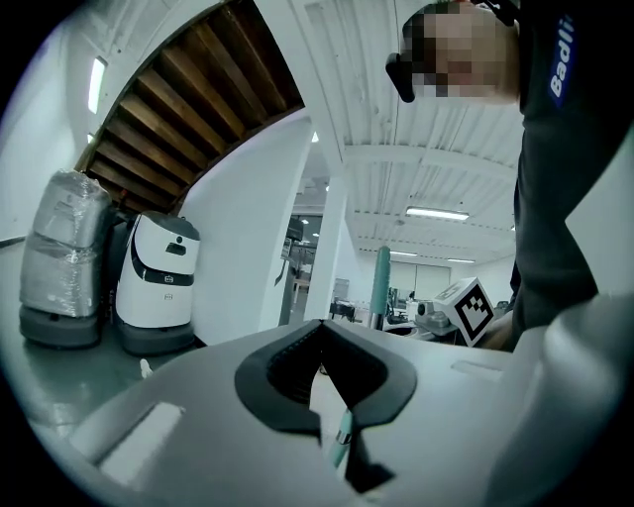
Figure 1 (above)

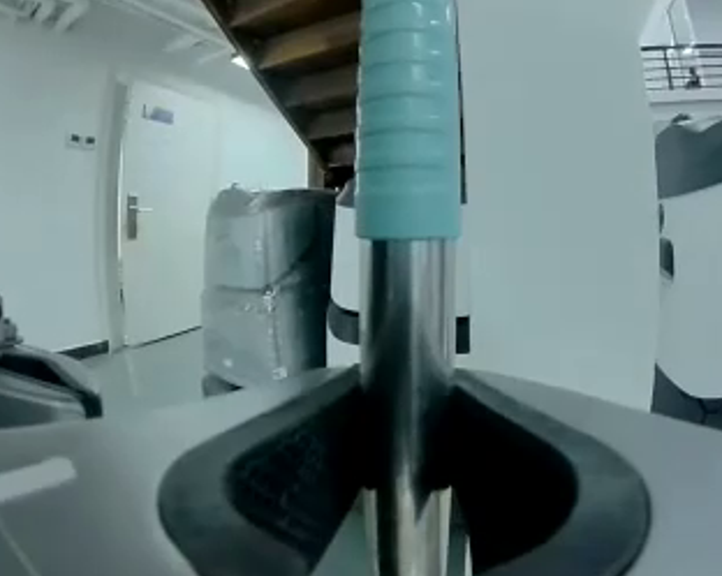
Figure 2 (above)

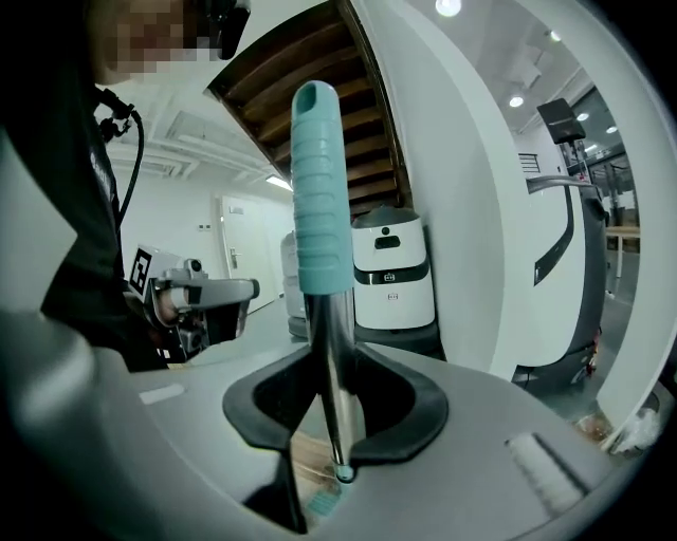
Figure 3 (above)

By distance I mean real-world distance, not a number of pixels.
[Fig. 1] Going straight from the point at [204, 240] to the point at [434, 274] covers 21ft.
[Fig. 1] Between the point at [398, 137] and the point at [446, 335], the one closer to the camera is the point at [446, 335].
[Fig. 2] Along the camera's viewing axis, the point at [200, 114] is 9ft out.
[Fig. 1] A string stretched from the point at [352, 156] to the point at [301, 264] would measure 22ft.
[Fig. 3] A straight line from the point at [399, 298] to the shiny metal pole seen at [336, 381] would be 3ft long.
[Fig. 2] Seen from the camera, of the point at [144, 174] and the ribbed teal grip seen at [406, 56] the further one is the point at [144, 174].
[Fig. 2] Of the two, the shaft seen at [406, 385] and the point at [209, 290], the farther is the point at [209, 290].
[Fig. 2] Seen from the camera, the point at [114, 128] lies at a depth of 7ft.
